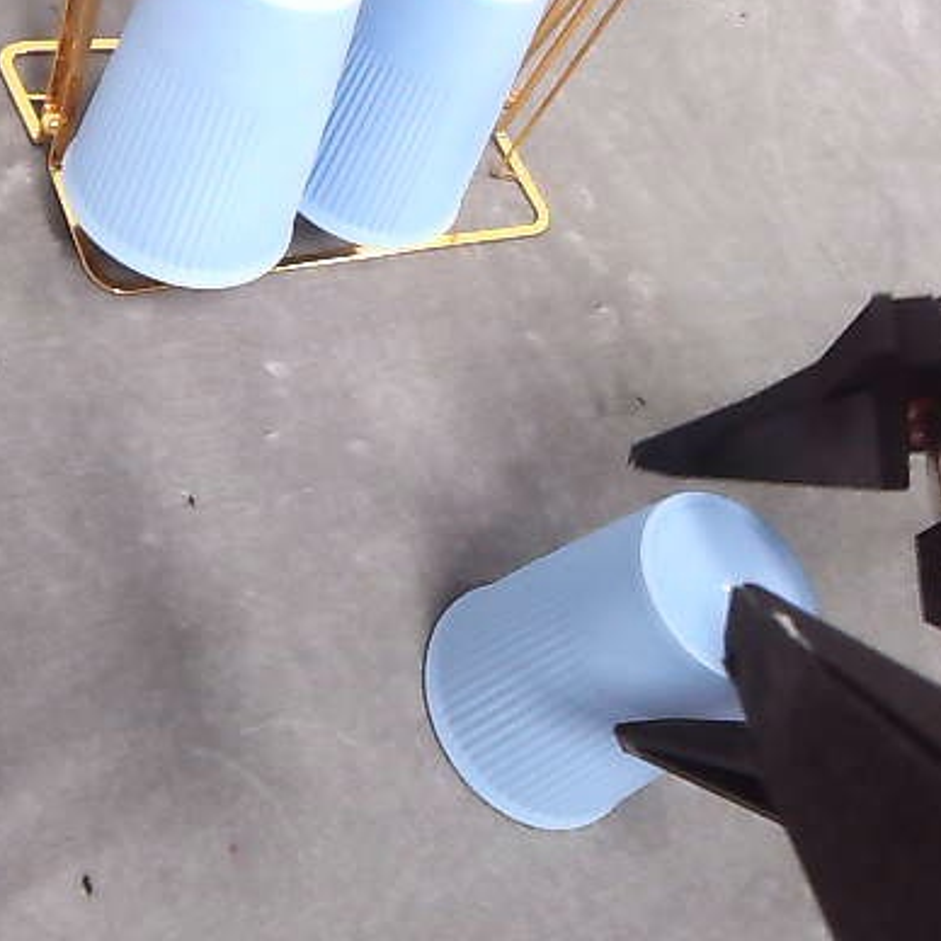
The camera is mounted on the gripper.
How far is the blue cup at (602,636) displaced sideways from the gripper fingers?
right 7.7 cm
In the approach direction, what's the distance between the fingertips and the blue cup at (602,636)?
15.0 cm
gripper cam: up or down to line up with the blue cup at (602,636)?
down
